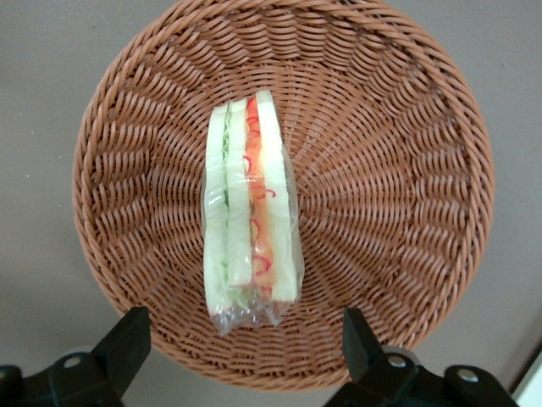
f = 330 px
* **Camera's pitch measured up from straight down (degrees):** 12
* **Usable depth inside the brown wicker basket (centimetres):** 4.5
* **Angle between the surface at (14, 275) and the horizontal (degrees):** 0
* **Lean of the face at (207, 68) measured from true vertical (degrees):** 26
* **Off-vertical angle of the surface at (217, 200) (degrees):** 56
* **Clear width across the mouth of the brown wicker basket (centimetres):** 27.7
